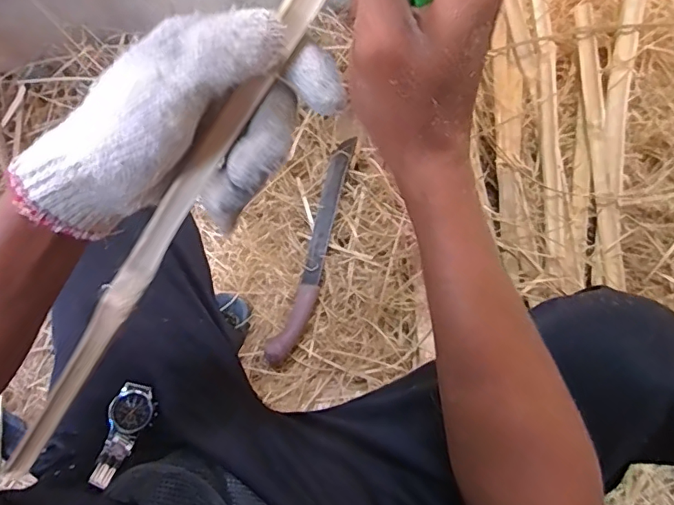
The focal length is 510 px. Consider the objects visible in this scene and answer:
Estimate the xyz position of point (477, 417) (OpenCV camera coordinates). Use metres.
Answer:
(0.074, 0.088, 0.273)

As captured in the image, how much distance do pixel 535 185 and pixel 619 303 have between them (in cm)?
56.8

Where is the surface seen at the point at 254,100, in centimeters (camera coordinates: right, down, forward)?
(-3.9, -7.2, 24.0)

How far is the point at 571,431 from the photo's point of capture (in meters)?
0.275

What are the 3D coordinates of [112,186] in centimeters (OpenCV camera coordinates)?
(-10.4, -3.0, 23.0)

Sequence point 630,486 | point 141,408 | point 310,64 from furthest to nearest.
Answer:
point 630,486 > point 141,408 > point 310,64

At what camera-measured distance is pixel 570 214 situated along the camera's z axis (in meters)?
0.838

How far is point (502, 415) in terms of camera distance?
0.864 feet

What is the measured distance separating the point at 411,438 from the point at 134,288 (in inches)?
9.35

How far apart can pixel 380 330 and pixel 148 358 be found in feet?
1.376

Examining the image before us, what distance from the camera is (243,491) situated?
407 mm

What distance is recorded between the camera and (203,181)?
0.257 m

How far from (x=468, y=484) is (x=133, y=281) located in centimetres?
22.4

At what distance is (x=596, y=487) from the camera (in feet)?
0.913

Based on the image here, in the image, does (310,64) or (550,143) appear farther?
(550,143)

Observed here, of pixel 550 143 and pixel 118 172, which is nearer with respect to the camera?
pixel 118 172

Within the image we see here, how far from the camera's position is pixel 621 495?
77.0 cm

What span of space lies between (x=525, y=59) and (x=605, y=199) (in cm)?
27.3

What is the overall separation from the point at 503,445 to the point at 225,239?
0.701 m

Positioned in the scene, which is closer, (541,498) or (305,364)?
(541,498)

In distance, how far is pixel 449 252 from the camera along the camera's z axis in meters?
0.255

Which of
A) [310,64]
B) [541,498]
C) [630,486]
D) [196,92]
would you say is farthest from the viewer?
[630,486]

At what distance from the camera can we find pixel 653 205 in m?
0.828
